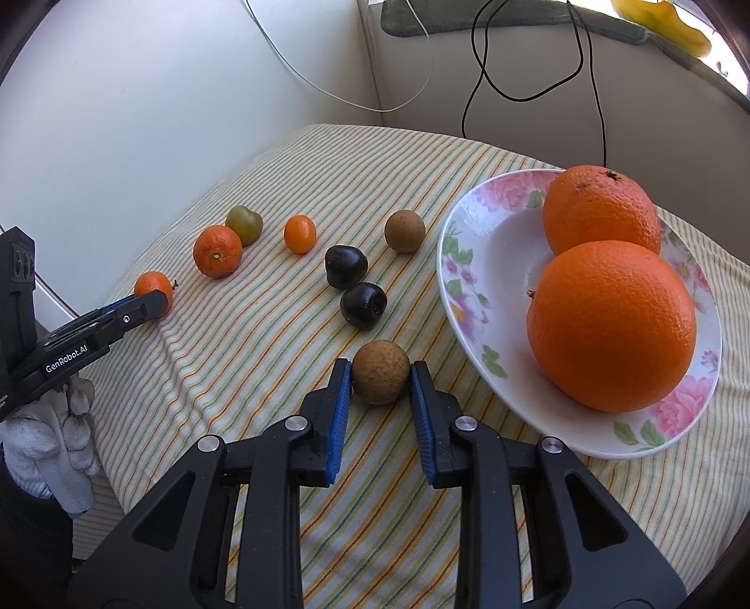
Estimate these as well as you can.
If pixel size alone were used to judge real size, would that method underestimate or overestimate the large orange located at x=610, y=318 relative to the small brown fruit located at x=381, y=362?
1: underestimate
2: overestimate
2
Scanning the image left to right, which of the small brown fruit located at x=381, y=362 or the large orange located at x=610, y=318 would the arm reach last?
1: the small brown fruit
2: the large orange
2
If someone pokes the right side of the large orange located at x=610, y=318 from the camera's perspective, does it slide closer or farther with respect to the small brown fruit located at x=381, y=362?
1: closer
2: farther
1
